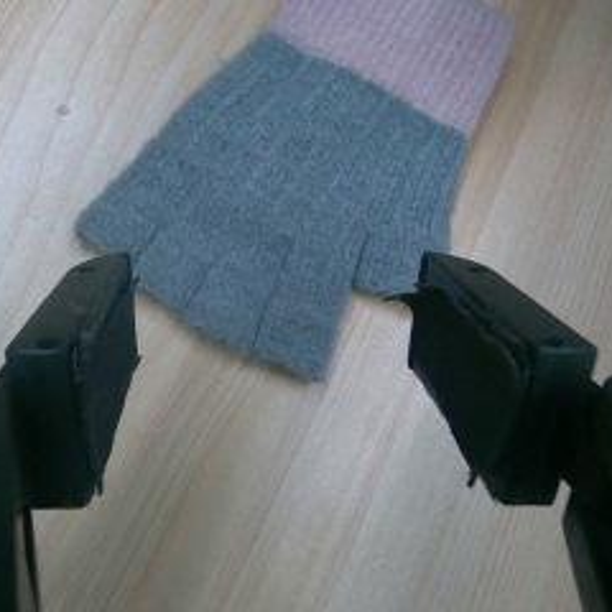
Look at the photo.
how wide is the grey knit located at column 279, row 202, more than 1.6 inches?
=> yes
Work out how far the grey knit located at column 279, row 202 is from the ribbed pink cuff located at column 424, row 47.
=> 3.6 inches
